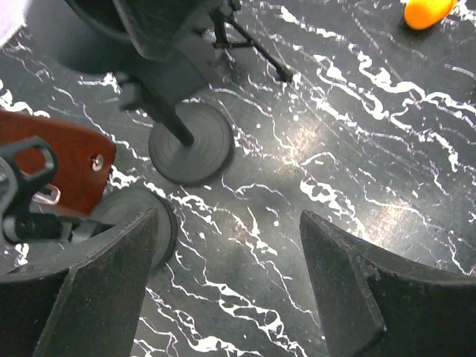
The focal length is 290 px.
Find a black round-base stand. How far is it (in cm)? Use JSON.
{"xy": [192, 163], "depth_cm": 36.2}
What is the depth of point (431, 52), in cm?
37.0
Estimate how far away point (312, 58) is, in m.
0.389
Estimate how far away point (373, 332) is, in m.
0.073
